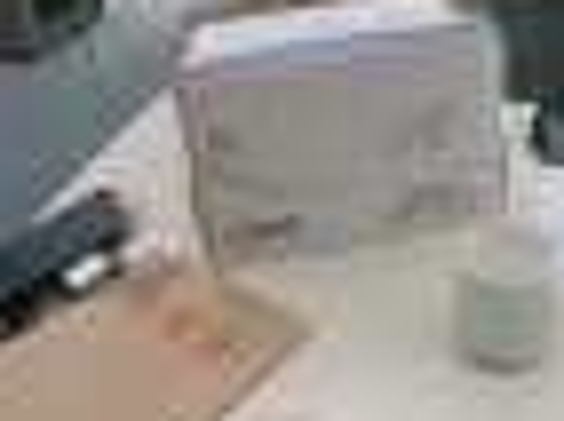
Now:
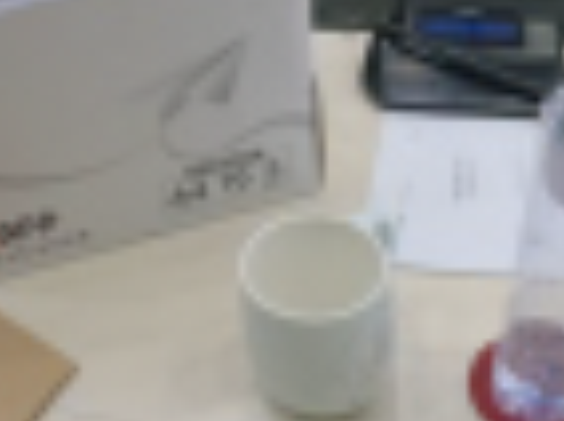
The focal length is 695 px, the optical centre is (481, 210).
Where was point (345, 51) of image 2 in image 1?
[517, 118]
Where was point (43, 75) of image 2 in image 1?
[309, 117]
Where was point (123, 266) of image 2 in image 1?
[349, 263]
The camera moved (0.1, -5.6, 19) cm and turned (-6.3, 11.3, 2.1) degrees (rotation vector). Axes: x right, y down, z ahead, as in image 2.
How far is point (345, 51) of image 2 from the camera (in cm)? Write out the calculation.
Match in image 1: (517, 118)
Lens distortion: small
With the camera's turn undone = (517, 118) rotated by (6.3, -11.3, -2.1) degrees = (373, 38)
Shift in x = 373 - 345 = 28 px
Pixels from centre = 373 - 481 = -108 px
Depth = (focal length * move right - pixels from centre * move ahead) / shift = (695 * 0.1 - (-108) * 19) / 28 = (69.5 - (-2052)) / 28 = 2121.5 / 28 = 75.8 cm
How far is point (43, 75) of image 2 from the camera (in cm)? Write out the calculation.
Match in image 1: (309, 117)
Lens distortion: too large to triangulate
Estimated depth ≈ 37.8 cm
